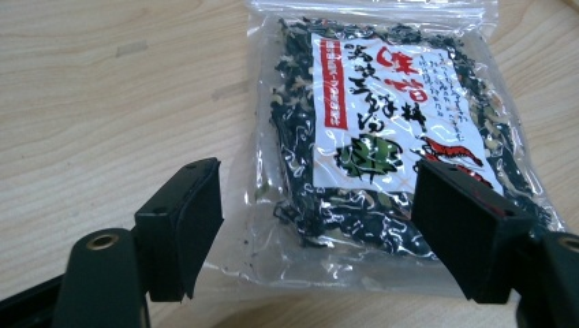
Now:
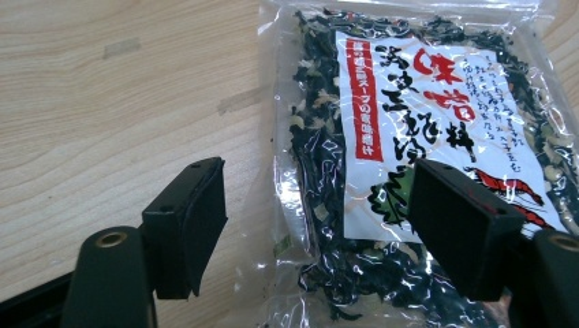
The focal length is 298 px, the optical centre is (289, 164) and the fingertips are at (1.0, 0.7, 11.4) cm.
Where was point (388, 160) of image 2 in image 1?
[352, 129]
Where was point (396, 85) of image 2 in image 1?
[361, 74]
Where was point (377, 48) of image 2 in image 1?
[346, 46]
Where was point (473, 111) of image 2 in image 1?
[426, 94]
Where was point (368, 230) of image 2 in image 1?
[333, 181]
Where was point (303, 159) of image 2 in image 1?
[281, 126]
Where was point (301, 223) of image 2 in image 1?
[277, 172]
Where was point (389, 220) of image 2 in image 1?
[352, 173]
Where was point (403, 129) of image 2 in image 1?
[366, 106]
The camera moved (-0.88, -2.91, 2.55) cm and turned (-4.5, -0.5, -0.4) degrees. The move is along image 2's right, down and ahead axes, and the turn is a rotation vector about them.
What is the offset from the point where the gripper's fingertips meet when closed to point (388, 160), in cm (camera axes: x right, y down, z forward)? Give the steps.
In image 1: (352, 129)
Lens distortion: small
Without the rotation = (352, 129) rotated by (4.5, 0.5, 0.4) degrees = (356, 105)
Disparity in y = 105 - 160 = -55 px
Pixels from centre = 105 - 164 = -59 px
Depth = (focal length * move down - pixels from centre * move ahead) / disparity = (298 * (-2.91) - (-59) * 2.55) / (-55) = (-867.18 - (-150.45)) / (-55) = -716.73 / (-55) = 13.0 cm
Right of the camera = (x - centre x) * depth / focal length = (388 - 289) * 13.0 / 298 = 4.3 cm
Down from the camera = (y - centre y) * depth / focal length = (160 - 164) * 13.0 / 298 = -0.2 cm
From the fingertips = (right, down, depth) - fingertips = (4.3, -0.2, 13.0) - (1.0, 0.7, 11.4) = (3.3, -0.9, 1.6) cm
Would the fingertips close on that exact spot? no
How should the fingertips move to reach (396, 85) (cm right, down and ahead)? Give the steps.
In image 1: (361, 74)
Lens distortion: small
Without the rotation = (361, 74) rotated by (4.5, 0.5, 0.4) degrees = (367, 48)
Disparity in y = 48 - 85 = -37 px
Pixels from centre = 48 - 164 = -116 px
Depth = (focal length * move down - pixels from centre * move ahead) / disparity = (298 * (-2.91) - (-116) * 2.55) / (-37) = (-867.18 - (-295.8)) / (-37) = -571.38 / (-37) = 15.4 cm
Right of the camera = (x - centre x) * depth / focal length = (396 - 289) * 15.4 / 298 = 5.5 cm
Down from the camera = (y - centre y) * depth / focal length = (85 - 164) * 15.4 / 298 = -4.1 cm
From the fingertips = (right, down, depth) - fingertips = (5.5, -4.1, 15.4) - (1.0, 0.7, 11.4) = (4.5, -4.8, 4.0) cm
Would the fingertips close on that exact spot? no
